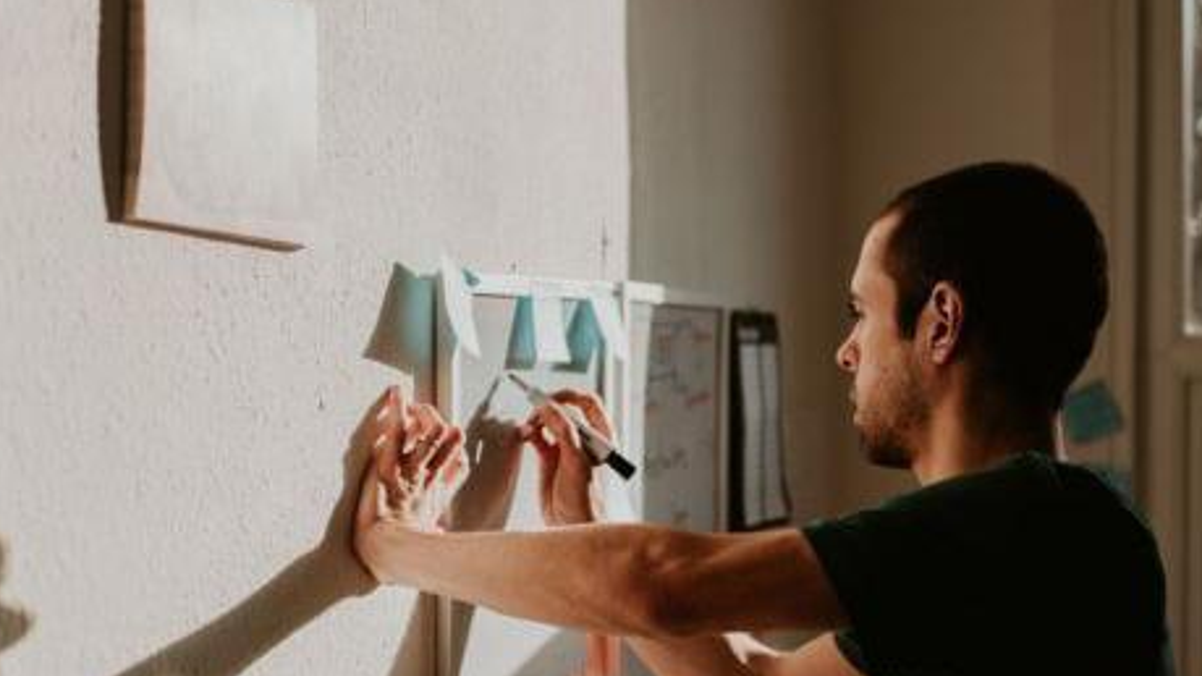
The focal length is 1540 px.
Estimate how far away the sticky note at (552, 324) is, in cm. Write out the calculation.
Edges: (544, 292), (554, 364)
True size ≈ 7.3 cm
Size in pixels = √((554 − 544)² + (364 − 292)²) = 73 px
Distance = focal length × true size ÷ size in pixels = 1540 × 7.3 ÷ 73 = 154.0 cm
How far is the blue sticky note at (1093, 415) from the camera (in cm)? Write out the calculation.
Edges: (1095, 379), (1095, 442)
True size ≈ 10.7 cm
Size in pixels = 442 − 379 = 63 px
Distance = focal length × true size ÷ size in pixels = 1540 × 10.7 ÷ 63 = 261.6 cm
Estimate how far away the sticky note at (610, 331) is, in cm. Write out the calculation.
Edges: (600, 296), (624, 360)
True size ≈ 7.5 cm
Size in pixels = √((624 − 600)² + (360 − 296)²) = 68 px
Distance = focal length × true size ÷ size in pixels = 1540 × 7.5 ÷ 68 = 169.9 cm
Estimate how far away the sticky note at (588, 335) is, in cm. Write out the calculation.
Edges: (581, 300), (586, 371)
True size ≈ 7.5 cm
Size in pixels = √((586 − 581)² + (371 − 300)²) = 71 px
Distance = focal length × true size ÷ size in pixels = 1540 × 7.5 ÷ 71 = 162.7 cm
